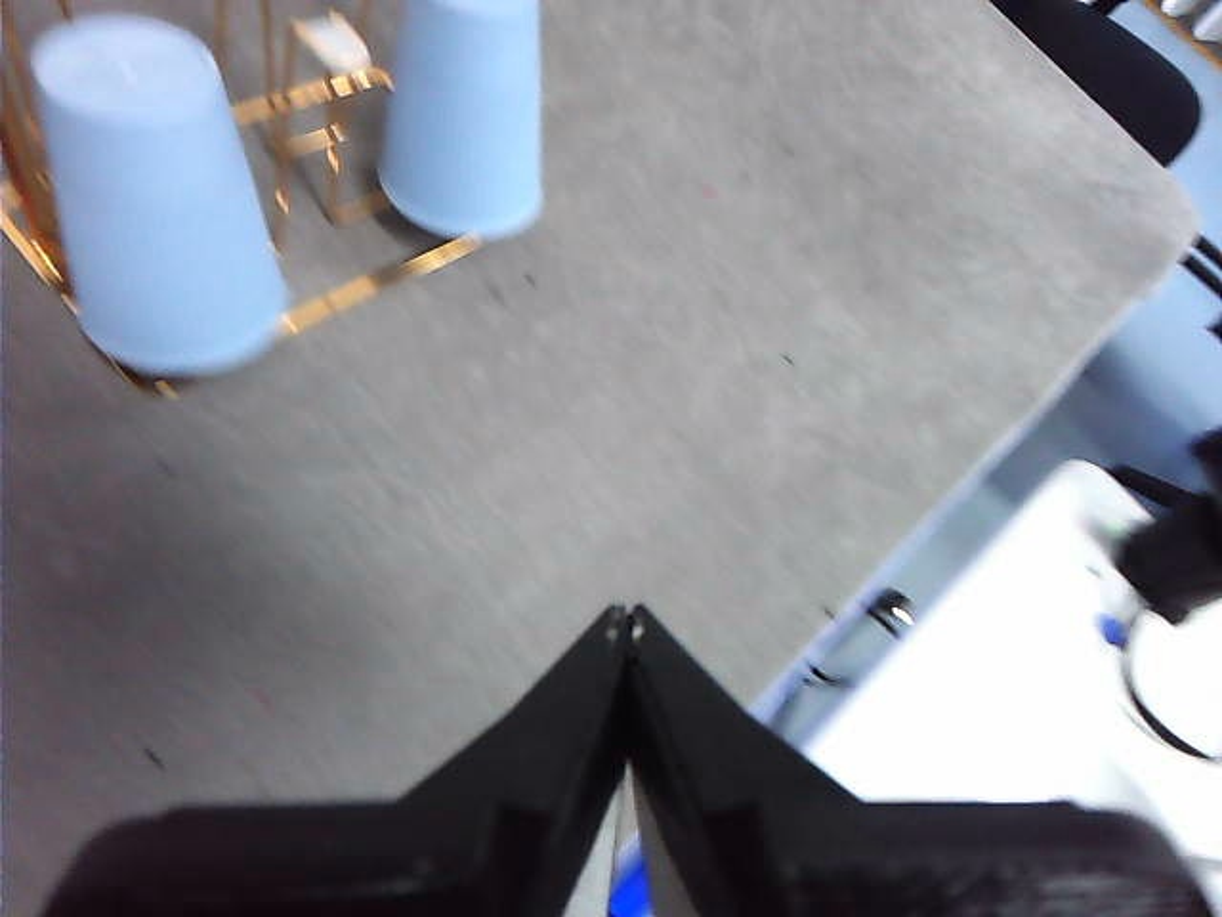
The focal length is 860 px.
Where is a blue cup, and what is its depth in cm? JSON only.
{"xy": [461, 170], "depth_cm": 41.7}
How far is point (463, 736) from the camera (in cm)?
37.4
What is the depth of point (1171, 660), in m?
0.520
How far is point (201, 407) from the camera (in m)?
0.402
